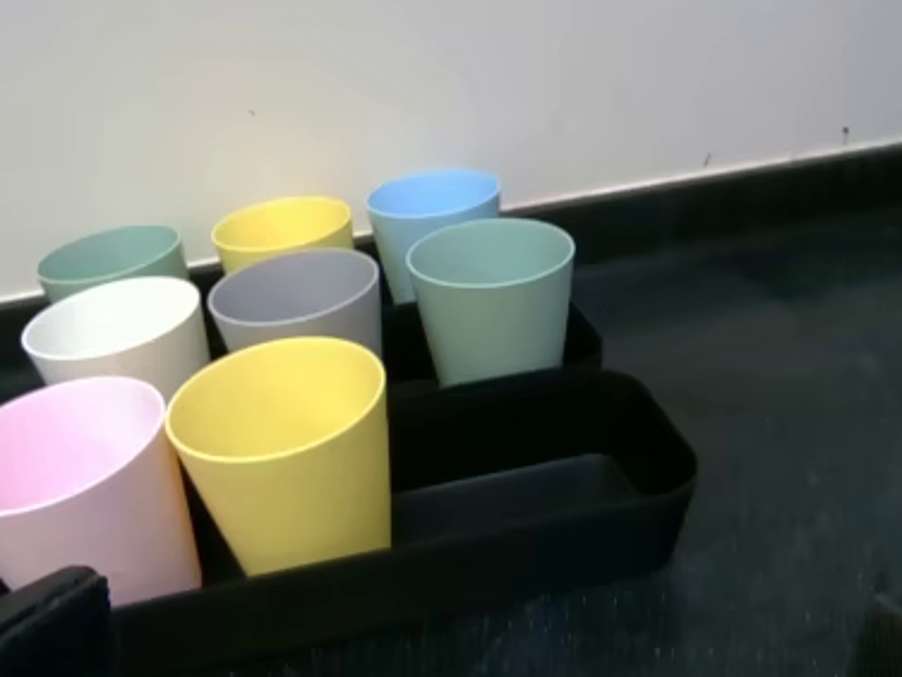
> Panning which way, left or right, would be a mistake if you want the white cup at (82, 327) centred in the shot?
Right
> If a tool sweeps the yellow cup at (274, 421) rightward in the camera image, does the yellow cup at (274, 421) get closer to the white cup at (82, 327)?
No
